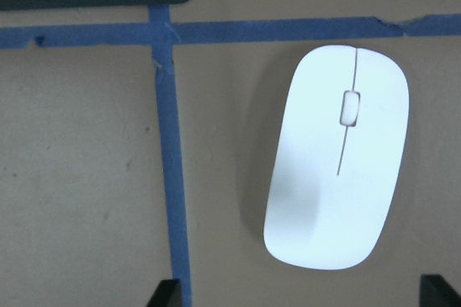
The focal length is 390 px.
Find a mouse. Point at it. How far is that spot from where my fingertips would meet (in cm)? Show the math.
Where the fingertips would meet: pixel (298, 285), depth ≈ 16.0 cm
Mouse: pixel (345, 119), depth ≈ 17.5 cm
Ahead = object depth - fingertip depth = 17.5 - 16.0 = 1.5 cm
Right of the fingertips ≈ 2.2 cm
Down from the fingertips ≈ -6.9 cm
Total distance = √(ahead² + right² + down²) = √(1.5² + 2.2² + (-6.9)²) = 7.4 cm
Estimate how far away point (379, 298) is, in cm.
22.1
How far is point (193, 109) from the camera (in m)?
0.194
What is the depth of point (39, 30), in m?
0.184
